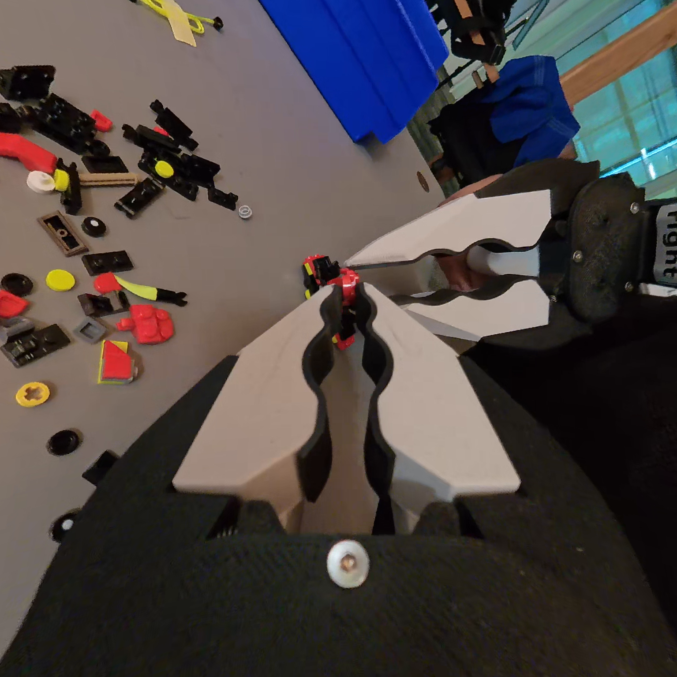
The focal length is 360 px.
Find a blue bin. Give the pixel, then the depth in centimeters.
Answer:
(334, 4), 29.2 centimeters

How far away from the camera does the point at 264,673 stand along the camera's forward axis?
4.3 cm

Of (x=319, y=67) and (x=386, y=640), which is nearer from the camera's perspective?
(x=386, y=640)

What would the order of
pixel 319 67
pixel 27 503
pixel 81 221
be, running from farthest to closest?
pixel 319 67 → pixel 81 221 → pixel 27 503

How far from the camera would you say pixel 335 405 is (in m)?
0.228

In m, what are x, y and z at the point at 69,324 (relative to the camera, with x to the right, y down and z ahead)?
(-0.097, -0.006, 0.134)

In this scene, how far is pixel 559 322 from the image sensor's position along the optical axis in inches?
7.00

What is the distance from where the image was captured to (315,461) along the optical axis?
73 millimetres

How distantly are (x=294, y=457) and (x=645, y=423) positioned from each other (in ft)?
0.820

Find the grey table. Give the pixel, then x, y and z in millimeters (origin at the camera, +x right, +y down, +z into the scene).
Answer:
[215, 247], at (-66, -50, 193)

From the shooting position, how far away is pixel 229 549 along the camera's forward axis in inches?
2.12

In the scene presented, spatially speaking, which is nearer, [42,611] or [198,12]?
[42,611]

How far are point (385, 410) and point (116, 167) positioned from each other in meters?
0.167

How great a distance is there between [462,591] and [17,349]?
13.8 cm

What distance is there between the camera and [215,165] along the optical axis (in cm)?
19.6

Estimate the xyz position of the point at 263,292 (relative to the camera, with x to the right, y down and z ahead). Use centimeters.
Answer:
(-4.3, -2.9, 21.1)

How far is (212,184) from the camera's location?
202 millimetres

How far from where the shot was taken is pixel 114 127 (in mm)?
170

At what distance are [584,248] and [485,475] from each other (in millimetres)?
155
